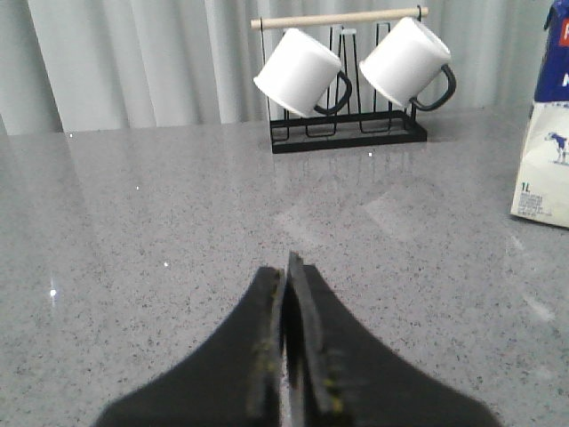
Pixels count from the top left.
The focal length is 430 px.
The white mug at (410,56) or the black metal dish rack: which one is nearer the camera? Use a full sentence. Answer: Of the black metal dish rack and the white mug at (410,56), the one nearer the lens is the white mug.
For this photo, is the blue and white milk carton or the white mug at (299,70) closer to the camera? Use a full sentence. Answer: From the camera's viewpoint, the closer of the blue and white milk carton and the white mug at (299,70) is the blue and white milk carton.
